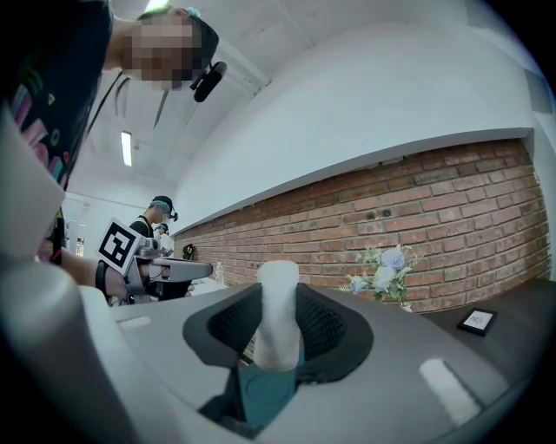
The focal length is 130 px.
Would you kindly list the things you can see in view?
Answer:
There are gripper jaws, white objects, a grey table, flowers, a small dark-framed item, a brick wall, people, a square black-and-white marker and ceiling lights.
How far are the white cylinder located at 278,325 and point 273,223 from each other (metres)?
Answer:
0.741 m.
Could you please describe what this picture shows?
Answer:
A fisheye view from a gripper shows its dark jaws around a white, rounded object above a grey table, with people wearing head-mounted gear on the left and a brick wall behind.
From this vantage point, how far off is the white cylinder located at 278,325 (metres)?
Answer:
0.097 m.
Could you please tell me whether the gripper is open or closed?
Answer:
Closed around a white object.
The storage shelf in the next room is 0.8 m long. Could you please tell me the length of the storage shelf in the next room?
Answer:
0.8 m
